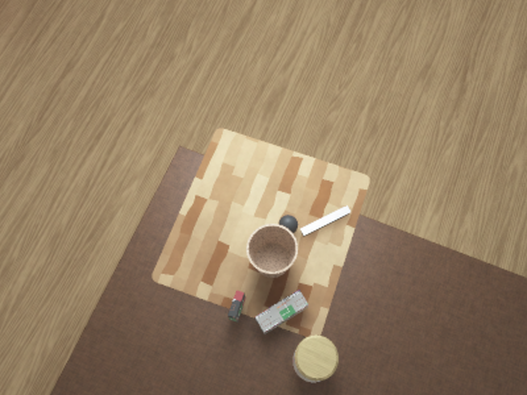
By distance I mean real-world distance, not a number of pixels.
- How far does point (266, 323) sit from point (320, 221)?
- Approx. 23.1 cm
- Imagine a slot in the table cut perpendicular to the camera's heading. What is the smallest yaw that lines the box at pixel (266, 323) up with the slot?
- Approx. 31 deg
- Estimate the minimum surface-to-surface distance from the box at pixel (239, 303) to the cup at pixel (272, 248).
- Approx. 4.7 cm
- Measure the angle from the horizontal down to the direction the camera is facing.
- Approx. 70 deg
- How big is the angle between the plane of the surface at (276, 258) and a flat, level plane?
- Approx. 0 deg
